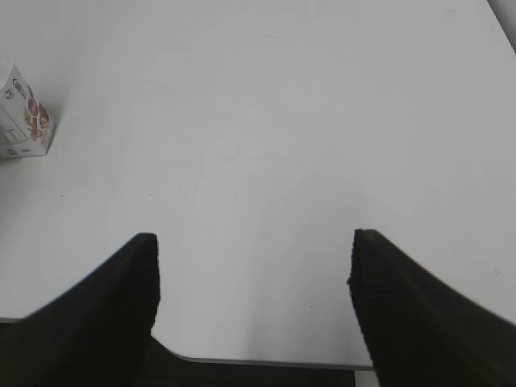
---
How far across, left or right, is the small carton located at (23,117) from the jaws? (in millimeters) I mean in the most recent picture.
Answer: Probably 221 mm left.
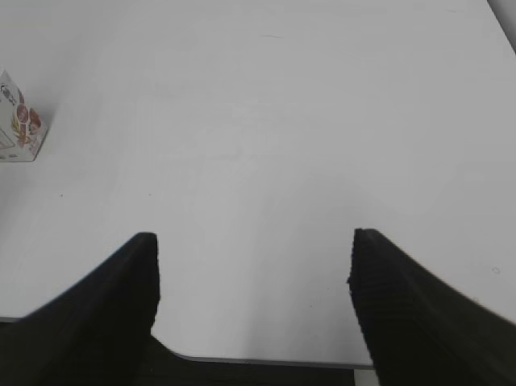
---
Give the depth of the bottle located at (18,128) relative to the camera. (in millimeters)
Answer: Close to 395 mm.
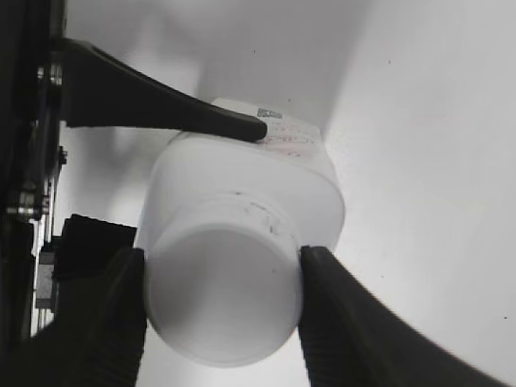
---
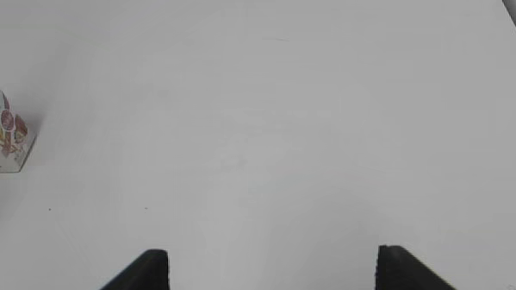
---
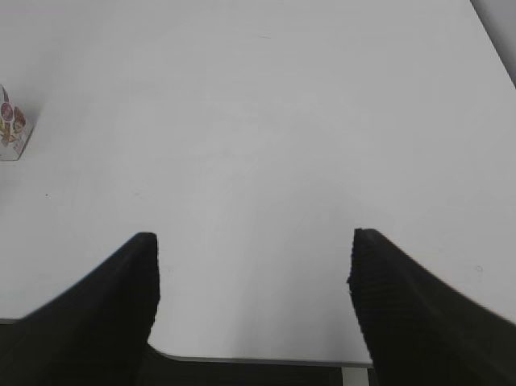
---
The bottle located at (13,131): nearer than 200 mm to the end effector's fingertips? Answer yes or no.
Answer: no
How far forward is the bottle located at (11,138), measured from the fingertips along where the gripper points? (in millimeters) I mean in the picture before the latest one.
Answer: Approximately 293 mm.
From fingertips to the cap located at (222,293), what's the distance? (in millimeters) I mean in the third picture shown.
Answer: Estimated at 18 mm.
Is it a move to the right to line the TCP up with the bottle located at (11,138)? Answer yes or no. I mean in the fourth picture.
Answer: no
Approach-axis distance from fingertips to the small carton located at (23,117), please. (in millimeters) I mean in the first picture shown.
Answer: Around 286 mm forward.
